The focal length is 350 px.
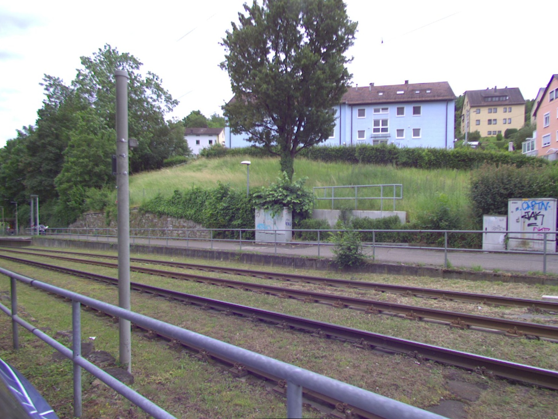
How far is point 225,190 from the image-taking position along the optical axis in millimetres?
19407

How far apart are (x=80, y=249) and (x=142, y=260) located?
12.2 m

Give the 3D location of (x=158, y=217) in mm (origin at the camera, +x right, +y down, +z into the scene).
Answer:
(-8455, 517, 24942)

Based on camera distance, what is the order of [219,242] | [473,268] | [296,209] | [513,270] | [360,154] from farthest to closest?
[360,154] → [219,242] → [296,209] → [473,268] → [513,270]

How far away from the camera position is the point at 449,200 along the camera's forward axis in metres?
11.1

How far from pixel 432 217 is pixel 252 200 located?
28.3 ft

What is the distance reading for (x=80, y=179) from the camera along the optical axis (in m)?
39.1

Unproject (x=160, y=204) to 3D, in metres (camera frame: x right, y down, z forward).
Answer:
(-8.20, -0.32, 24.65)

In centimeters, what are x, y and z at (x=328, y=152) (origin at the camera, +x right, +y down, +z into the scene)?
(526, -587, 3632)

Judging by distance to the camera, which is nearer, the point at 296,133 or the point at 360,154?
the point at 296,133

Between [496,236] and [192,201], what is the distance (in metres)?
16.7

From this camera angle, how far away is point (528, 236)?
9299 mm

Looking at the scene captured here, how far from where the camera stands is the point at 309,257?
36.8 ft

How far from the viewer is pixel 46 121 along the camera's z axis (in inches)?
1662

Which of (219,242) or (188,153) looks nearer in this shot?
(219,242)

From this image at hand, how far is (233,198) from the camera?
61.4 ft

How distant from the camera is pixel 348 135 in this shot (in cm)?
4487

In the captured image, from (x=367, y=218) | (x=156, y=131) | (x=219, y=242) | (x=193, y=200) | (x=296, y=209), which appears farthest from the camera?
(x=156, y=131)

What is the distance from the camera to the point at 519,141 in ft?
197

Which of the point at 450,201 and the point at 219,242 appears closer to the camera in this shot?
the point at 450,201

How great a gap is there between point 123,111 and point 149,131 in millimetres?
49193

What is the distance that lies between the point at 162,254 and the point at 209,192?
4568mm

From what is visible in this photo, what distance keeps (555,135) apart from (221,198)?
148ft
